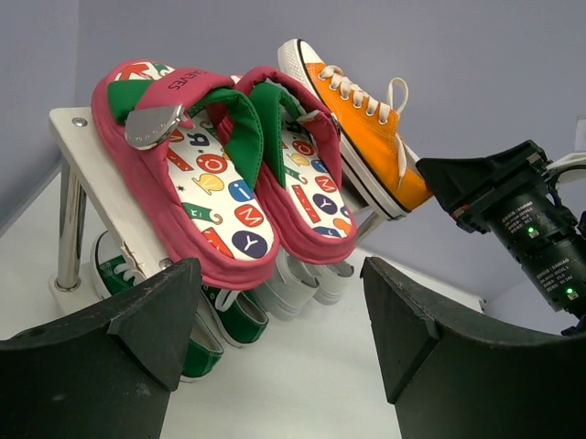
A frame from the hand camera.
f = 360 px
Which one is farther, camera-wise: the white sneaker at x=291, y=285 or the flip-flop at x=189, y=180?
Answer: the white sneaker
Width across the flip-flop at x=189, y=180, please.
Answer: ~11.0 cm
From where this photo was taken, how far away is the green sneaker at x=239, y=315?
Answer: ~51.1 cm
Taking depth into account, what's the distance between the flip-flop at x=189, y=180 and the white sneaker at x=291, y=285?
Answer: ~33.2 cm
